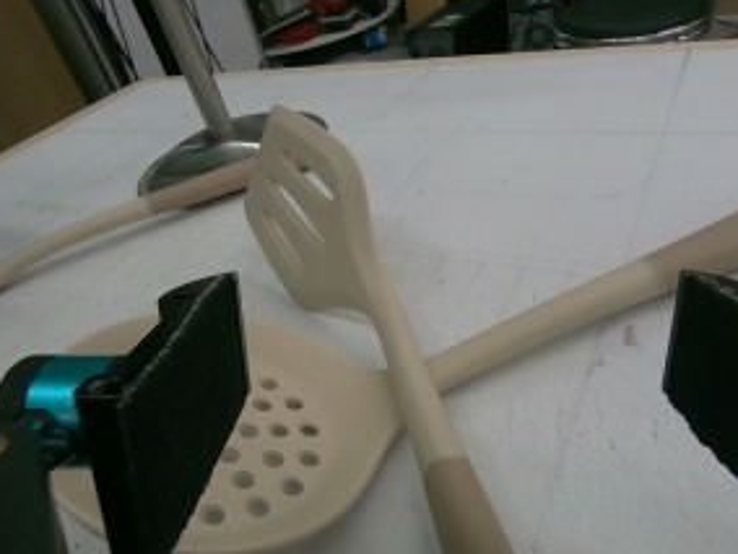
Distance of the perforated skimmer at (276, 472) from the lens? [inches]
~6.9in
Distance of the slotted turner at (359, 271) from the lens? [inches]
~8.8in
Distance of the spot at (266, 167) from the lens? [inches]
~10.9in
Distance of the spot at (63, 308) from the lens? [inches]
~12.6in
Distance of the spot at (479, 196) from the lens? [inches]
~12.0in
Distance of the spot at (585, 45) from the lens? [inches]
~44.8in
